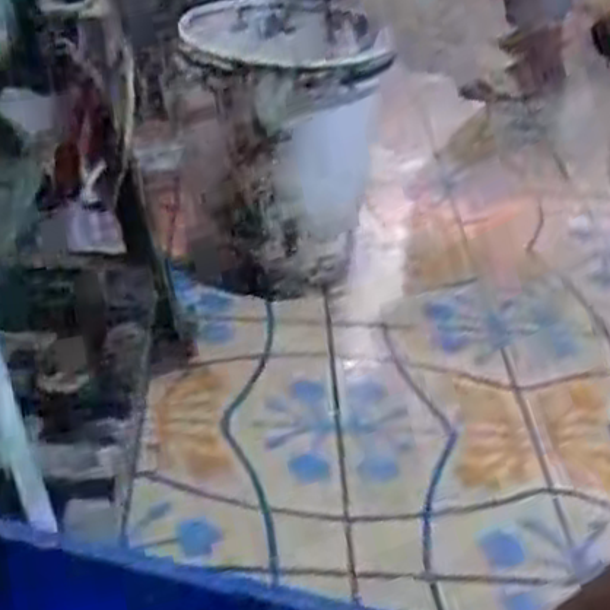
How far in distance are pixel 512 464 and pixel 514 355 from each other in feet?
0.59

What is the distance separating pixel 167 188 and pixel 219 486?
579 millimetres

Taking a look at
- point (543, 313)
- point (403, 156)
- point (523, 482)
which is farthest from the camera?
point (403, 156)

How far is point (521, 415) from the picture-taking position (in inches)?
53.56

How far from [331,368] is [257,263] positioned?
0.19m

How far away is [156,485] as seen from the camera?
3.894 ft

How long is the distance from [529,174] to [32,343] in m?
1.17

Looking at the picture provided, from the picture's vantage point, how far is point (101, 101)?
96.9cm

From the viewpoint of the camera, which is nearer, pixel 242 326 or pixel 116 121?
pixel 116 121

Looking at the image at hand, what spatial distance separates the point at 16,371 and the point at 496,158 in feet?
3.95

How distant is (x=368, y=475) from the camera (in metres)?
1.25

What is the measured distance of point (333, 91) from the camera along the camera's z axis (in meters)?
1.45

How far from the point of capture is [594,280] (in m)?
1.74

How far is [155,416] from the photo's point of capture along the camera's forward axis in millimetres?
1304

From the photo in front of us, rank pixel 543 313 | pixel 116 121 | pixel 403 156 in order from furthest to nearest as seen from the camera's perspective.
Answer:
1. pixel 403 156
2. pixel 543 313
3. pixel 116 121

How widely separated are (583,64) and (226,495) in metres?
1.75

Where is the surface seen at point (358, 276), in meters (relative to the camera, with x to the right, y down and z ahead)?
(0.080, -0.043, 1.593)

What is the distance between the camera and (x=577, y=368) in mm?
1438

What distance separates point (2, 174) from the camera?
3.049 ft

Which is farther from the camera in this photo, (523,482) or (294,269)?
(294,269)

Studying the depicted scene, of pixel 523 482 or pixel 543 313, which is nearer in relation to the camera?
pixel 523 482

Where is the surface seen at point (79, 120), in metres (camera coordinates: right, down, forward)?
(-0.210, -0.172, 0.969)

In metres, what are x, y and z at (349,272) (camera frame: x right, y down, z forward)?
(0.067, -0.049, 1.587)
